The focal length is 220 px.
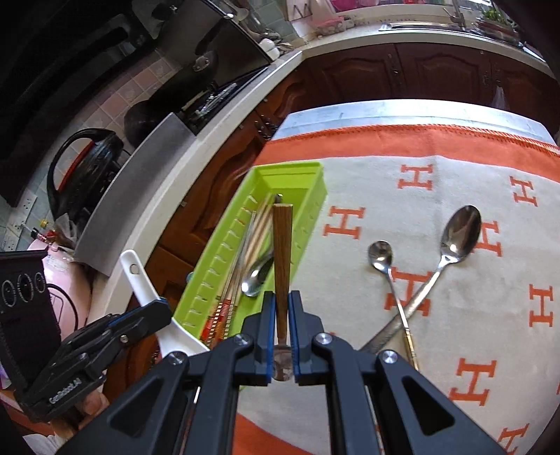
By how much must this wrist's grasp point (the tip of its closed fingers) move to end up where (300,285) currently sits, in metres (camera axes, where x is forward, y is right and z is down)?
(0.107, 0.021, 0.013)

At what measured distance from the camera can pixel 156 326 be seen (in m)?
0.119

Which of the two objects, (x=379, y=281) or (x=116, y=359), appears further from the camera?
(x=379, y=281)

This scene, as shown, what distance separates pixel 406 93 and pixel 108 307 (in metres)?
1.037

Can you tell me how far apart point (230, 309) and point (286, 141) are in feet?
1.103

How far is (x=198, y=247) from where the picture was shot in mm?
436

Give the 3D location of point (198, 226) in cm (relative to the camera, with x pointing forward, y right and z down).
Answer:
(43.3, -17.4, -3.1)

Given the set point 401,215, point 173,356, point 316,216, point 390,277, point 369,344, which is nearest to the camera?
point 173,356

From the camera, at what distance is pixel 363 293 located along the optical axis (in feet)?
0.649

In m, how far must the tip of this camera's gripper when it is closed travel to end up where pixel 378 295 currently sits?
0.113

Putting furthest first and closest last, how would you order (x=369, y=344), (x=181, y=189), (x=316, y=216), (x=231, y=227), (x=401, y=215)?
1. (x=181, y=189)
2. (x=231, y=227)
3. (x=316, y=216)
4. (x=401, y=215)
5. (x=369, y=344)

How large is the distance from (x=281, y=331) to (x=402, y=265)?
0.144 meters

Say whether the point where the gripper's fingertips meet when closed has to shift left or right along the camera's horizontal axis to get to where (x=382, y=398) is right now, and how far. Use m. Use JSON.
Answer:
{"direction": "right", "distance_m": 0.034}

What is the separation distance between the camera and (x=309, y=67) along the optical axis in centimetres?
62.2

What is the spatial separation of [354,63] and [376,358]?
86.2 cm

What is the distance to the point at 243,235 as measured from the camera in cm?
31.2

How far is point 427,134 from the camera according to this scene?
0.244 m

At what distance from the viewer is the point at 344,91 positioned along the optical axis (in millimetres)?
674

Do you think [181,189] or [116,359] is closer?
[116,359]

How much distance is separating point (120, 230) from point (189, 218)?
0.149m

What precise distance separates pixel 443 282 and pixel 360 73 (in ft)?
2.571

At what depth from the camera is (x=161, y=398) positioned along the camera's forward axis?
1.70 inches

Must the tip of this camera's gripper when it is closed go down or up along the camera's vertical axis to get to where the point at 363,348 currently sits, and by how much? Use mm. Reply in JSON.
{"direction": "down", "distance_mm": 63}

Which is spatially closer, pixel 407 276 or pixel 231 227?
pixel 407 276

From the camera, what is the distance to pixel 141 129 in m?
0.657

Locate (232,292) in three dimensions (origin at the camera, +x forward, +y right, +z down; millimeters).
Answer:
(266, -63, 67)

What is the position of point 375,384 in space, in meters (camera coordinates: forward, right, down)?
(0.062, 0.036, 0.054)
